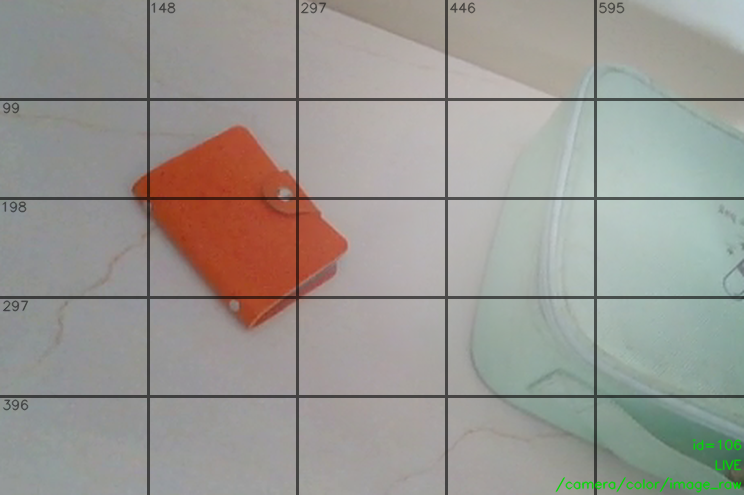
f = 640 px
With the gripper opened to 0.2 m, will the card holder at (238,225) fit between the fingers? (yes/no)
yes

